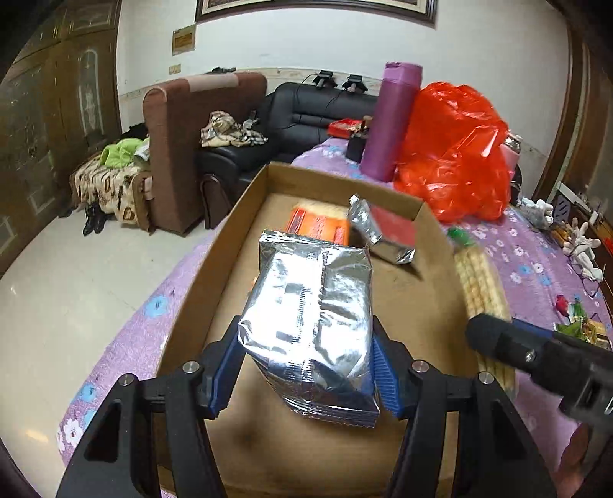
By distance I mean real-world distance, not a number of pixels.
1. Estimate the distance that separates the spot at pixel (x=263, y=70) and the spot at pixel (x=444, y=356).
2020 millimeters
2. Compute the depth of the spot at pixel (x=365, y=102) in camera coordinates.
1247 millimeters
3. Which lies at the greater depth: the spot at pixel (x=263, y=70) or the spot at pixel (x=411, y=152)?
The spot at pixel (x=263, y=70)
